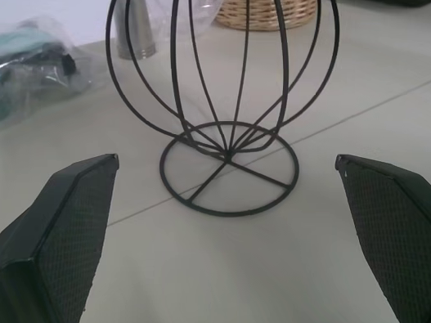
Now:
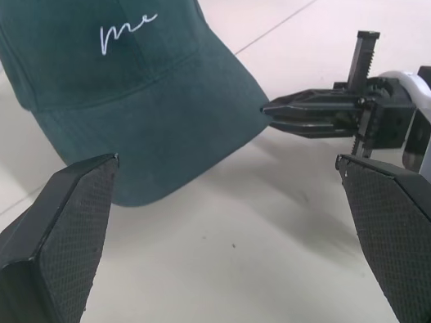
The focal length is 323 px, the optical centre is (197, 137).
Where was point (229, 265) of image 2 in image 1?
out of view
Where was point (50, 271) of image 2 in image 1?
on the gripper
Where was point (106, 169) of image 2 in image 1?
on the gripper
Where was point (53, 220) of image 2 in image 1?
on the gripper
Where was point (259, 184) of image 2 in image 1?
hidden
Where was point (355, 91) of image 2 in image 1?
out of view
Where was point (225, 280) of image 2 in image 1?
out of view
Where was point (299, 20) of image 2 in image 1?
out of view
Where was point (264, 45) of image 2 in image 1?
[402, 107]
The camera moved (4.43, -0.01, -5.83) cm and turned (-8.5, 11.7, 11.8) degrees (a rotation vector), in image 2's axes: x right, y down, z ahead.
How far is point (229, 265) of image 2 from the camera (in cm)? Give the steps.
Match in image 1: out of view, so can't triangulate
Depth by eye ≈ 23.5 cm
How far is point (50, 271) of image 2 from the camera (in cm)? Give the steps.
Match in image 1: it moves with the camera, so can't triangulate
Depth by eye ≈ 6.0 cm
